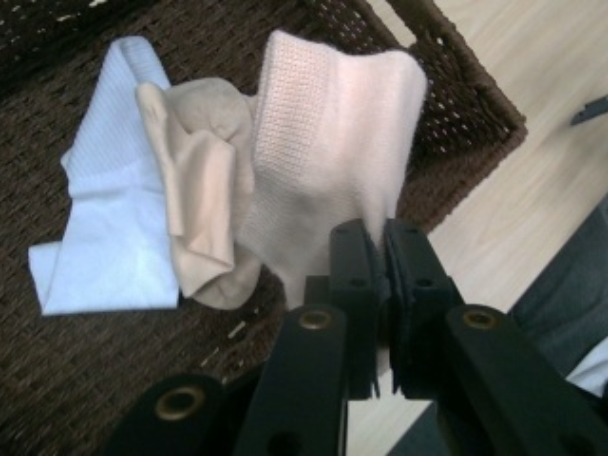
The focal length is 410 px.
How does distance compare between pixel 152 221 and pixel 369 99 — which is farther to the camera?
pixel 152 221

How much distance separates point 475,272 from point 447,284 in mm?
333

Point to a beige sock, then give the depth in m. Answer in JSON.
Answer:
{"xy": [202, 190], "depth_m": 0.279}

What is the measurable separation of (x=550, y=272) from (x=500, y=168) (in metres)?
0.193

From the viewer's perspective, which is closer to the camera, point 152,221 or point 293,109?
point 293,109

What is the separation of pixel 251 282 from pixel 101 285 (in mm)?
101

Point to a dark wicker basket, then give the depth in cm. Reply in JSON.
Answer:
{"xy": [462, 105], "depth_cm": 27.9}

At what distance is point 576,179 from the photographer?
1.368 ft

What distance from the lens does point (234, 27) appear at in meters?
0.329

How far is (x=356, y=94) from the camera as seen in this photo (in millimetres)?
117

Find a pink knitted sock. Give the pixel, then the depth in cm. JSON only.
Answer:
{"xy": [335, 143], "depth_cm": 11.8}

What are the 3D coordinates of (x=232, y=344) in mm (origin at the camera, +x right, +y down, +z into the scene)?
(-52, 86, 309)

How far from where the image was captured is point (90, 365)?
0.294 meters

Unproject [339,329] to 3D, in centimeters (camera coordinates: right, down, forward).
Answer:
(0.6, 1.7, 6.8)

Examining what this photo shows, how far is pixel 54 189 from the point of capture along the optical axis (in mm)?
295

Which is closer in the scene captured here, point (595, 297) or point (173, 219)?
point (173, 219)

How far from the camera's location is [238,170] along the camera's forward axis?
0.306 m

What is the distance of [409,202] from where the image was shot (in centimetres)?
29.3

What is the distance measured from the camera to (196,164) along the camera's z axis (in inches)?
10.85

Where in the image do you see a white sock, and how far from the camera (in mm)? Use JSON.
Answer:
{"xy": [107, 208], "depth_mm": 295}

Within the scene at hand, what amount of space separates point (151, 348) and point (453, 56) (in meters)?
0.287
